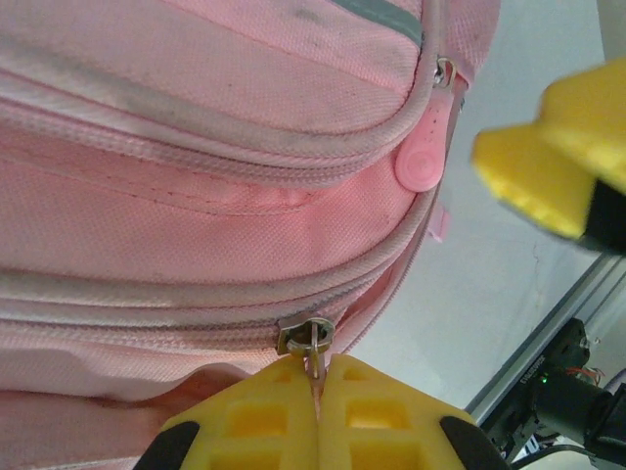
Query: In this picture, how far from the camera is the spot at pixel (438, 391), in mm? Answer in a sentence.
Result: From where the picture was taken, the spot at pixel (438, 391) is about 367mm away.
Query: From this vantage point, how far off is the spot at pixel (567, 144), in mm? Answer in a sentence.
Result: The camera sees the spot at pixel (567, 144) at a depth of 113mm.
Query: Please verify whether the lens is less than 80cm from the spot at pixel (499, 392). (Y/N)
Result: Y
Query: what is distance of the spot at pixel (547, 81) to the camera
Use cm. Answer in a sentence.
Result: From where the picture was taken, the spot at pixel (547, 81) is about 38.8cm away.
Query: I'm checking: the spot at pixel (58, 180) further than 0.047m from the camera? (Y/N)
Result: Y
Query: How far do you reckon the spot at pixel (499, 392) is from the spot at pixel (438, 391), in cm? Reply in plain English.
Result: Straight-line distance, the spot at pixel (499, 392) to the spot at pixel (438, 391): 9.6cm.
